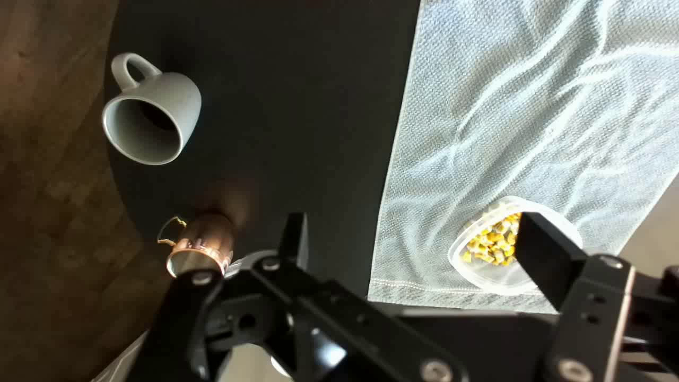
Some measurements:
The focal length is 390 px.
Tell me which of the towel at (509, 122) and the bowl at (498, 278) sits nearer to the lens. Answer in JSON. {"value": "towel"}
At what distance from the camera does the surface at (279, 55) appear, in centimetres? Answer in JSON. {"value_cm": 48.9}
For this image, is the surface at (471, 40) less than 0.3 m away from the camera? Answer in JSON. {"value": false}
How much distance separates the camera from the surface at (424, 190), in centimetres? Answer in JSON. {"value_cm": 60.1}
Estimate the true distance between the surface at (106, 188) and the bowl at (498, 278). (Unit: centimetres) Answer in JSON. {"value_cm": 159.2}
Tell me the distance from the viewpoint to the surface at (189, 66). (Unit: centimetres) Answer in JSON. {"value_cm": 50.4}
